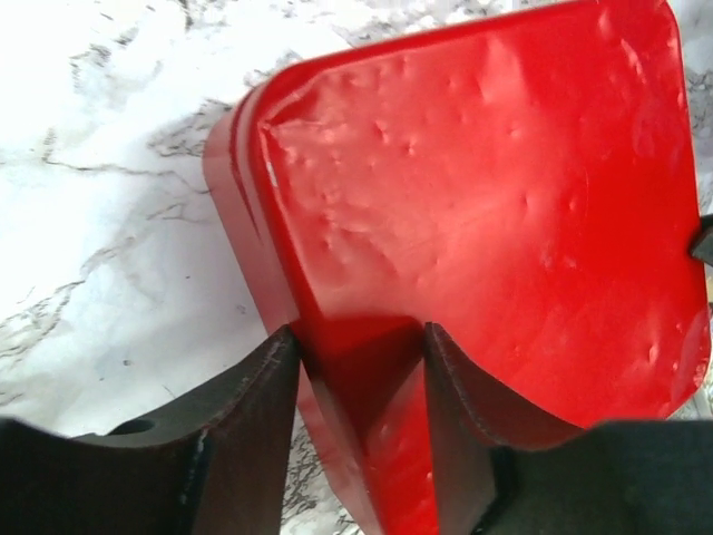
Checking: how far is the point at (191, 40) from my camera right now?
0.172 m

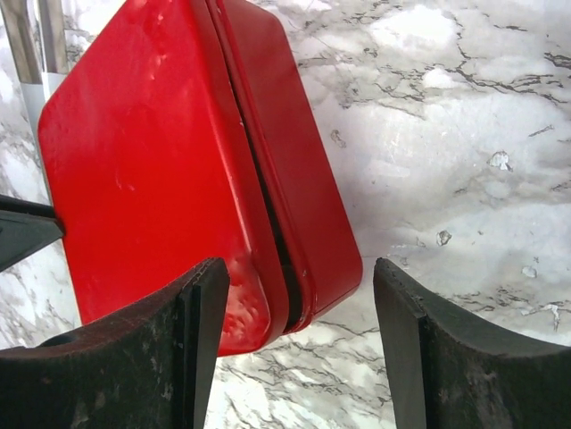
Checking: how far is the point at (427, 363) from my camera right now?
0.076 m

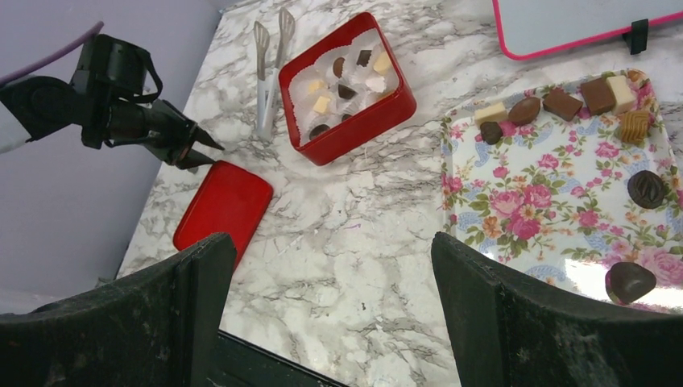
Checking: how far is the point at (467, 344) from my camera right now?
0.107 m

